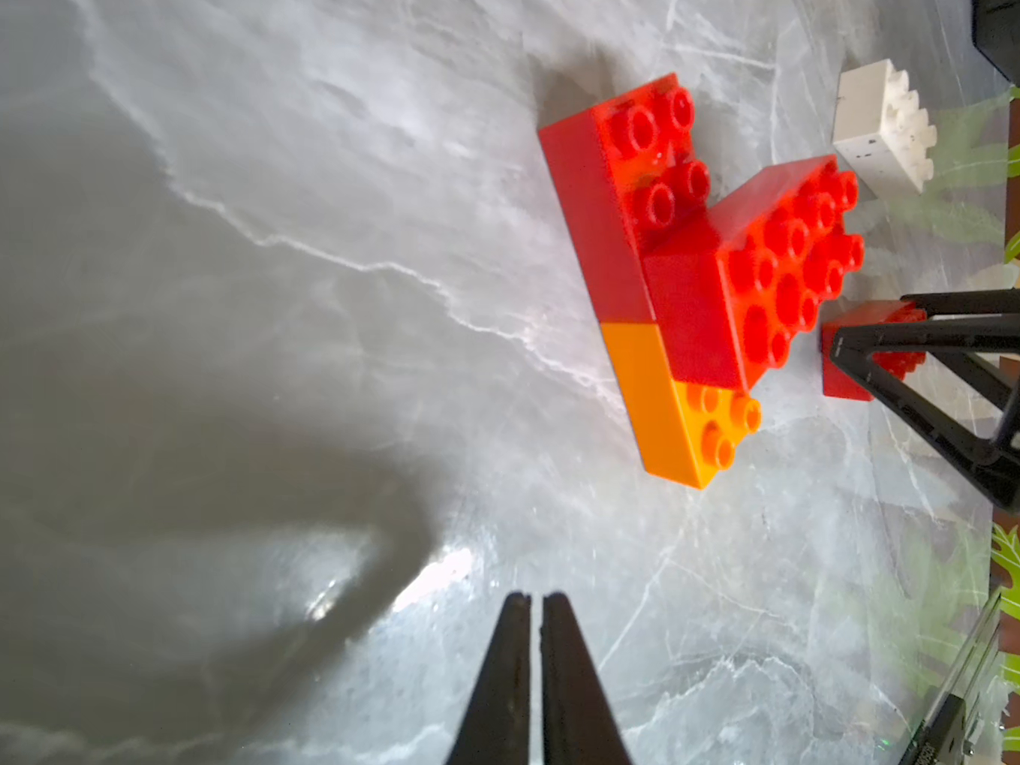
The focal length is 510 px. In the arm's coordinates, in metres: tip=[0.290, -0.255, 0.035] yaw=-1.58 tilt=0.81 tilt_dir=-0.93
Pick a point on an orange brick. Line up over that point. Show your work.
Orange brick: pixel (695, 422)
Going straight down, the gripper lands at: (466, 581)
Gap right in the image ≈ 0.057 m
Gap up in the image ≈ 0.030 m
Image right, in the arm's axes = (cos(yaw), sin(yaw)) = (cos(-1.58), sin(-1.58)) = (-0.009, -1.000)
Image up, in the arm's axes = (-sin(yaw), cos(yaw)) = (1.000, -0.009)
Move = gap right × image right + gap up × image up = 0.057 × (-0.009, -1.000) + 0.030 × (1.000, -0.009) = (0.029, -0.057) m
Goal = tip + move = (0.290, -0.255) + (0.029, -0.057) = (0.319, -0.312) m
Distance to move = √(0.029² + (-0.057)²) = 0.064 m
Lined up to begin with (within 0.02 m)? 0.064 ≥ 0.02, so no
